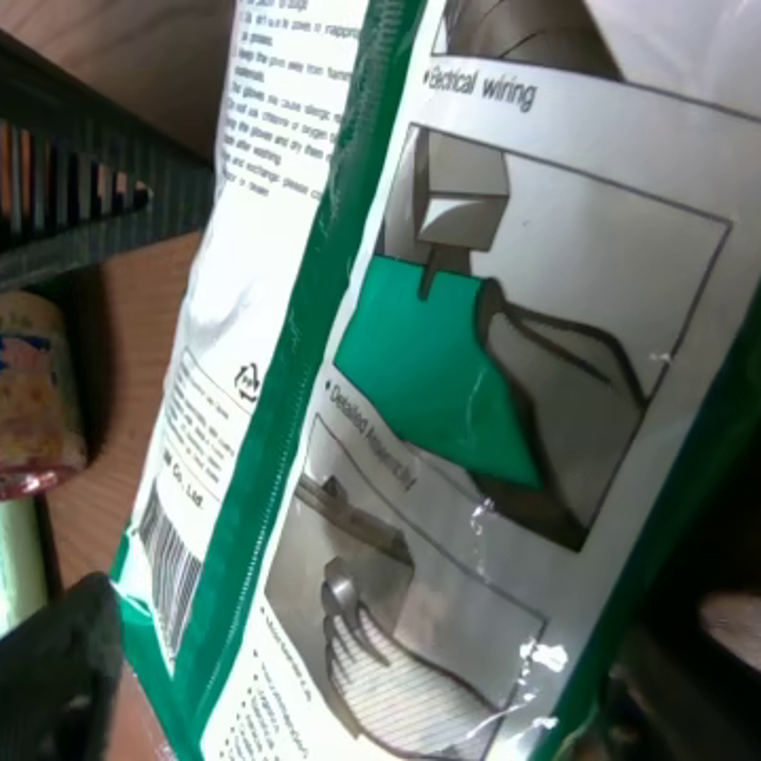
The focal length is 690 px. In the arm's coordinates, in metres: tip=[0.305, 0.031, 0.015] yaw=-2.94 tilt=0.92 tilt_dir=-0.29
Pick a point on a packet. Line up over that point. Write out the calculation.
Packet: pixel (512, 305)
Where the gripper would land: (380, 612)
Error right in the image ≈ 0.022 m
Error up in the image ≈ 0.043 m
Image right, in the arm's axes = (cos(yaw), sin(yaw)) = (cos(-2.94), sin(-2.94)) = (-0.980, -0.200)
Image up, in the arm's axes = (-sin(yaw), cos(yaw)) = (0.200, -0.980)
Move = error right · image right + error up · image up = 0.022 · (-0.980, -0.200) + 0.043 · (0.200, -0.980) = (-0.013, -0.047) m
New position = tip + move = (0.305, 0.031) + (-0.013, -0.047) = (0.292, -0.016) m
Distance to move = √((-0.013)² + (-0.047)²) = 0.049 m
Already lined up (within 0.02 m)? 0.049 ≥ 0.02, so no
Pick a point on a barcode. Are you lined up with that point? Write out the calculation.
Barcode: pixel (178, 569)
Where the gripper would land: (380, 612)
Error right in the image ≈ -0.070 m
Error up in the image ≈ -0.012 m (as if seen from straight overhead; perspective puts the point's pixel above the landing spot)
Image right, in the arm's axes = (cos(yaw), sin(yaw)) = (cos(-2.94), sin(-2.94)) = (-0.980, -0.200)
Image up, in the arm's axes = (-sin(yaw), cos(yaw)) = (0.200, -0.980)
Move = error right · image right + error up · image up = -0.070 · (-0.980, -0.200) + (-0.012) · (0.200, -0.980) = (0.066, 0.026) m
New position = tip + move = (0.305, 0.031) + (0.066, 0.026) = (0.371, 0.057) m
Distance to move = √(0.066² + 0.026²) = 0.071 m
Lined up (within 0.02 m)? 0.071 ≥ 0.02, so no
